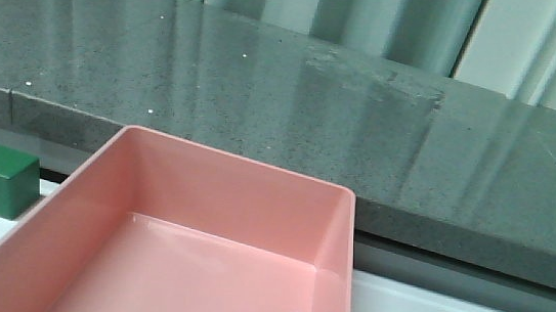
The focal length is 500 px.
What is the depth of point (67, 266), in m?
0.43
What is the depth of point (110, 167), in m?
0.47
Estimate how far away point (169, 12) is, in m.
0.93
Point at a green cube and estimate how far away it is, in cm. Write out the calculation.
Location: (0, 175)
Endpoints: (0, 145), (0, 216)
Size in the image = 216 - 145 = 71 px
Actual size: about 7.2 cm
Depth = focal length * actual size / size in the image = 500 * 7.2 / 71 = 50.7 cm
